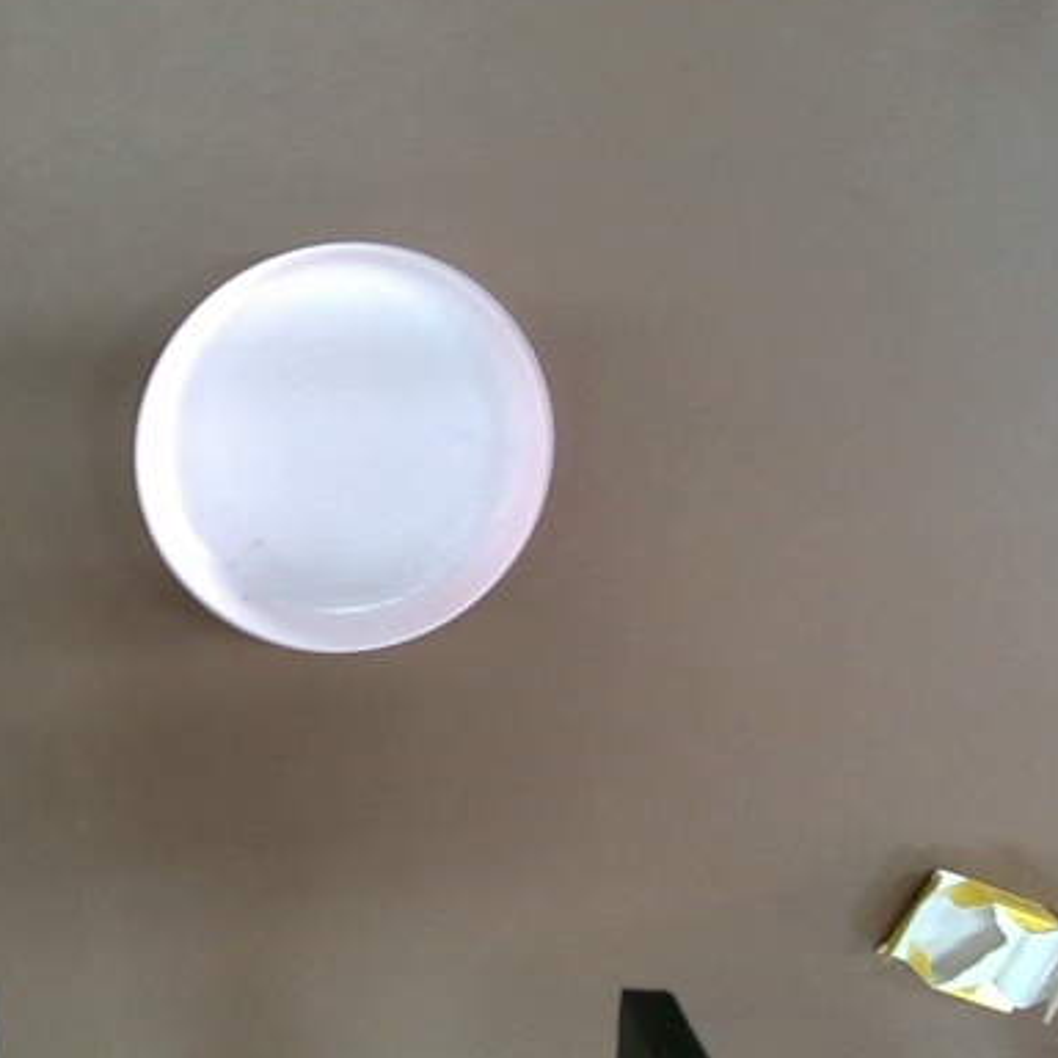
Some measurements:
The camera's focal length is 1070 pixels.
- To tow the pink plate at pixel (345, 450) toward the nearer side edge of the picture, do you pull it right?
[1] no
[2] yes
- [1]
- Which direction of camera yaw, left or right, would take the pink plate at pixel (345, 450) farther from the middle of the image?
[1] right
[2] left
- [1]
